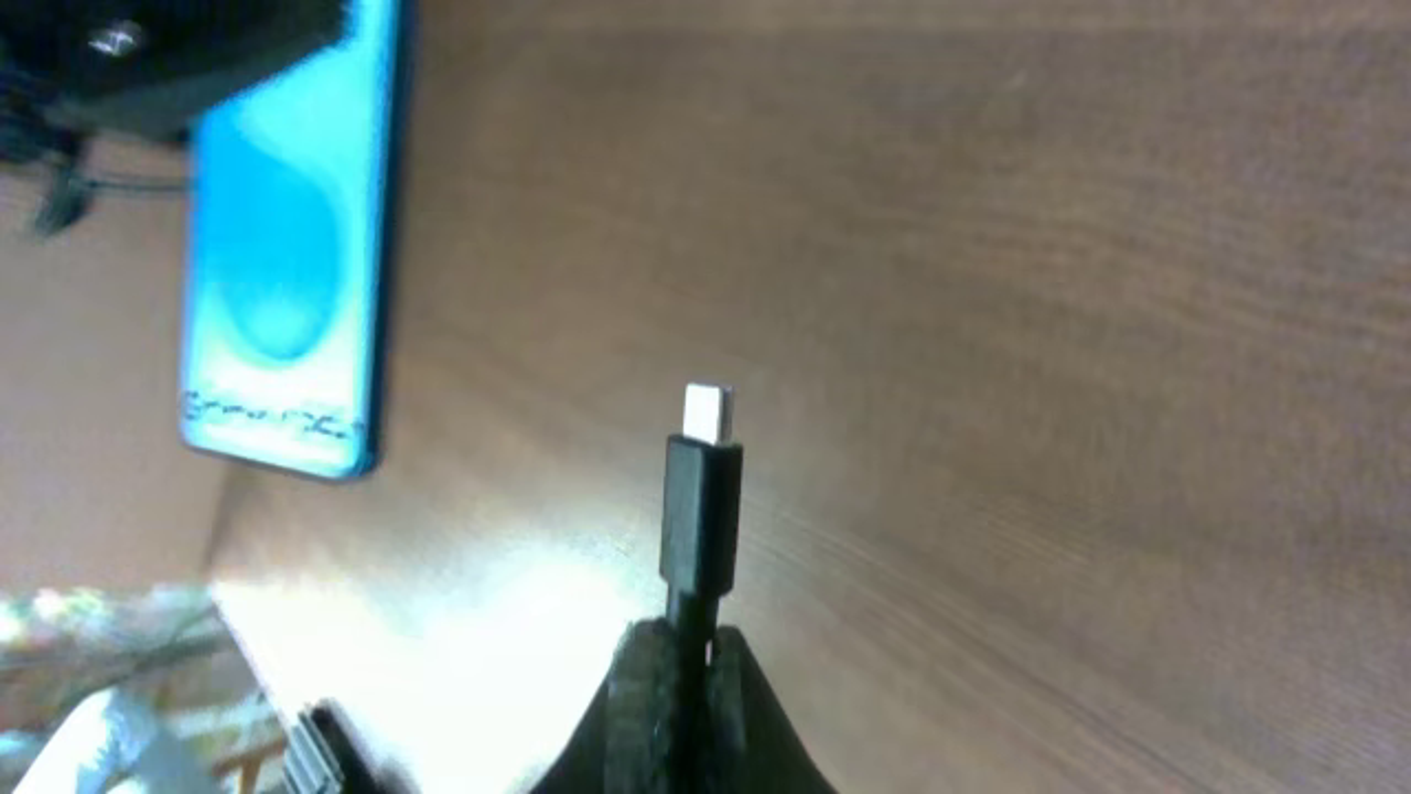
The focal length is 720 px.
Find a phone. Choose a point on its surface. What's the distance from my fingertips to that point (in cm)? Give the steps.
Where the fingertips would meet: at (697, 657), depth: about 9.5 cm
Phone: at (243, 422), depth: about 19.1 cm
Ahead = object depth - fingertip depth = 19.1 - 9.5 = 9.6 cm
Right of the fingertips: about -12.2 cm
Down from the fingertips: about -2.7 cm
Distance = sqrt(ahead^2 + right^2 + down^2) = sqrt(9.6^2 + (-12.2)^2 + (-2.7)^2) = 15.8 cm
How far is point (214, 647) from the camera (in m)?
1.955
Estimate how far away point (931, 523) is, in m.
0.301
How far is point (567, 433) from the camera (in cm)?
45.5
